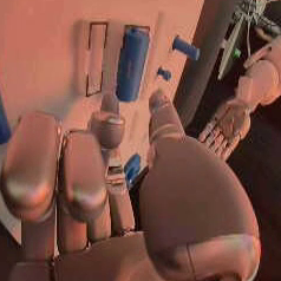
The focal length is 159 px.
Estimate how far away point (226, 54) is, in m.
1.421
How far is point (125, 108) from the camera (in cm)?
22.9
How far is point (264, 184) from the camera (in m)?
1.241
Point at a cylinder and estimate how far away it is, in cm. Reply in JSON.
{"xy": [131, 61], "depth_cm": 14.9}
